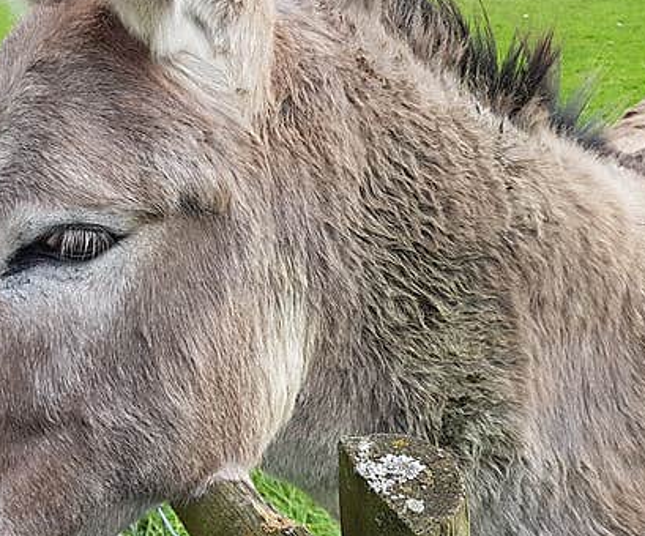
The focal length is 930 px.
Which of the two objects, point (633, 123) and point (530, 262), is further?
point (633, 123)

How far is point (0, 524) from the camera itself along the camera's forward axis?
4.65 feet

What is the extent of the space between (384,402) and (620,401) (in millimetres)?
485

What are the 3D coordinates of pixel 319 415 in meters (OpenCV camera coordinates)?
(-0.01, 0.28, 1.72)

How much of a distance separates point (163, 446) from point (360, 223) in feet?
1.72

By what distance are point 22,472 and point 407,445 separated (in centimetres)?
60

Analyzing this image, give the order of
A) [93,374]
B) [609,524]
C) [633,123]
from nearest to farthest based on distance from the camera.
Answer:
1. [93,374]
2. [609,524]
3. [633,123]

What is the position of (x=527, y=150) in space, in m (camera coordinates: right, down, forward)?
(0.40, -0.23, 1.85)

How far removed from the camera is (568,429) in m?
1.76

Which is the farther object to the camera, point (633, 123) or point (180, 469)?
point (633, 123)

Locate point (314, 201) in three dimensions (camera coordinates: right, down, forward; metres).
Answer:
(-0.01, -0.11, 1.64)

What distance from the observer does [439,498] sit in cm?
131

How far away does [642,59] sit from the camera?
35.4 feet

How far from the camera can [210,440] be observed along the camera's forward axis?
1.53 meters

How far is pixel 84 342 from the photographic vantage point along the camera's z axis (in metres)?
1.45

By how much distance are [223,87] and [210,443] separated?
583 mm

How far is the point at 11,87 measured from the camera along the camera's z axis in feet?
5.14

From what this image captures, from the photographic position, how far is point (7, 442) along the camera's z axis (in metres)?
1.43

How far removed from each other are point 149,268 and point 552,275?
2.52 ft

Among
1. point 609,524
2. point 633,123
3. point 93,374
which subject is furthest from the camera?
point 633,123

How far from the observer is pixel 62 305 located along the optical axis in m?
1.45

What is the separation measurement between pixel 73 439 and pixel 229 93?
608 mm
